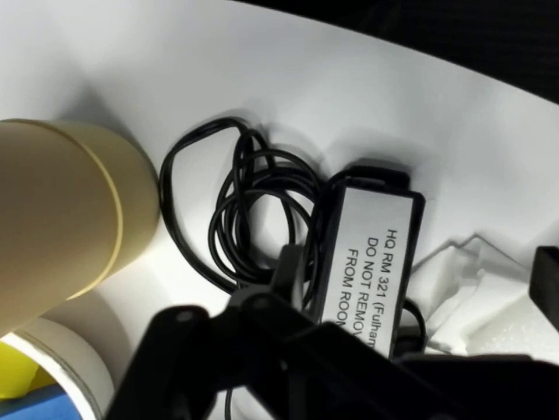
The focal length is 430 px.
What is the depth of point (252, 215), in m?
0.27
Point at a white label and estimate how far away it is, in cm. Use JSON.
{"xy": [368, 257], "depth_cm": 23.7}
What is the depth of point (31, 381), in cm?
24.8
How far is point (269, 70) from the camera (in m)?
0.25
